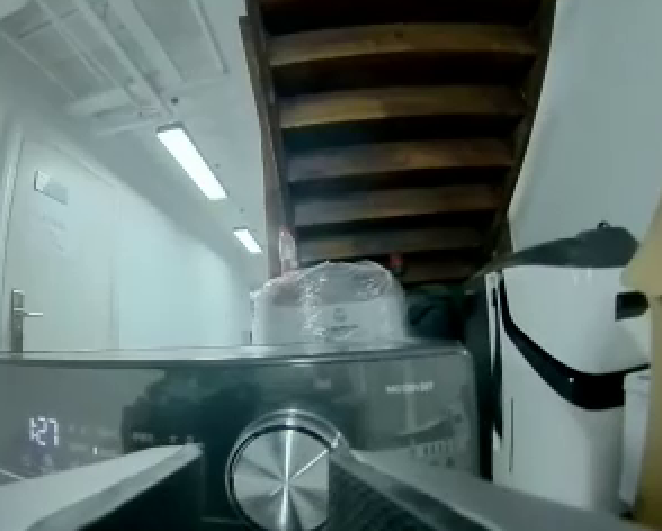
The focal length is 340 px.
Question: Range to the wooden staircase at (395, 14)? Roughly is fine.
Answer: 126 centimeters

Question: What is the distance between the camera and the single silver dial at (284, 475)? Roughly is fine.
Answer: 15 centimeters

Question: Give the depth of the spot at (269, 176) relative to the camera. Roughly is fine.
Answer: 210 centimeters

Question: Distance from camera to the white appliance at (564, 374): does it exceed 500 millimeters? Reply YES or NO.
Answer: YES

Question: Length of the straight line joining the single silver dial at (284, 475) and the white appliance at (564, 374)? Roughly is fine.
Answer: 102 centimeters

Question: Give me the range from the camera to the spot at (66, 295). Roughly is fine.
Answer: 159 centimeters

